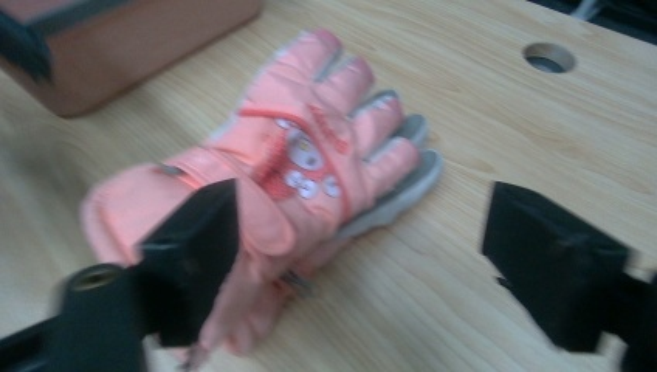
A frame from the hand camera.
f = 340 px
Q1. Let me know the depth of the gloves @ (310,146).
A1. Roughly 18.0 centimetres.

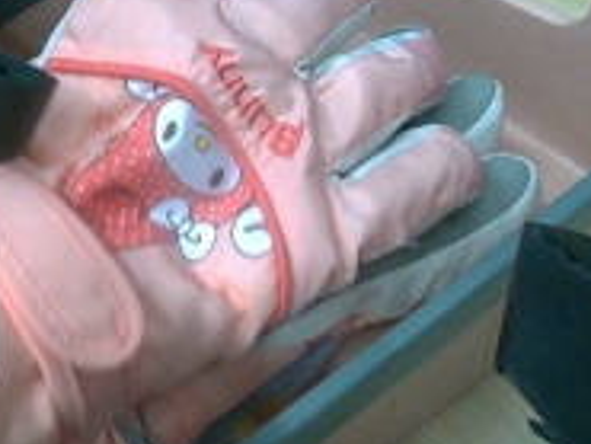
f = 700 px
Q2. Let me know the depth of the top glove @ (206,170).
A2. Roughly 15.2 centimetres.

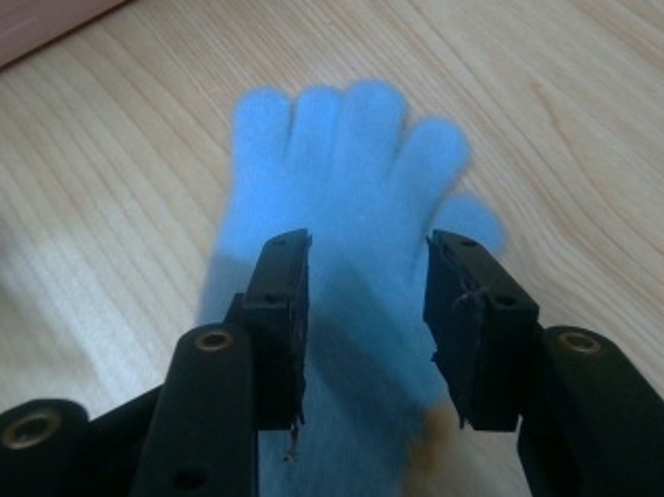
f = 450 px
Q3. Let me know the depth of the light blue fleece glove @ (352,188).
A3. Roughly 13.3 centimetres.

